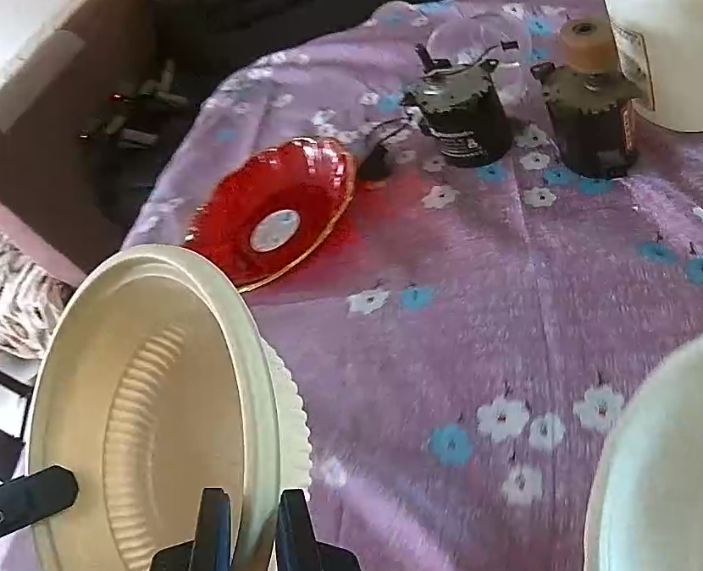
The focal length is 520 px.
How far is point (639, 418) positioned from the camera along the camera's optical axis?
0.172m

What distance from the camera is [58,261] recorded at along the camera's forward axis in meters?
1.328

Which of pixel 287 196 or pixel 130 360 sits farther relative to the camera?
pixel 287 196

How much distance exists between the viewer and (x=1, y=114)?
1101mm

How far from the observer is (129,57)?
1.447m

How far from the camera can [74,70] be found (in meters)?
1.288

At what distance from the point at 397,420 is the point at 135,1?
5.886 feet

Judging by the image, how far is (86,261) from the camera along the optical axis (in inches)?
53.65

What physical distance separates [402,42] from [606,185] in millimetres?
298

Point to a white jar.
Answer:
(672, 39)

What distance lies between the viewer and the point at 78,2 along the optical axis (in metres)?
1.668

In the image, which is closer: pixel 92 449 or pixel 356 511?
pixel 92 449

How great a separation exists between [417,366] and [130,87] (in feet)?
4.887

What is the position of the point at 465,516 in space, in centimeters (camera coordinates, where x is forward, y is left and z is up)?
(22.8, -5.8, -10.7)

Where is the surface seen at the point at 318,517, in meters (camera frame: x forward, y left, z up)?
(0.261, 0.015, -0.124)

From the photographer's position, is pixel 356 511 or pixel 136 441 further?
pixel 356 511

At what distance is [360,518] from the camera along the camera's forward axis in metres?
0.250

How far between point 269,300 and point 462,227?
14.7 centimetres
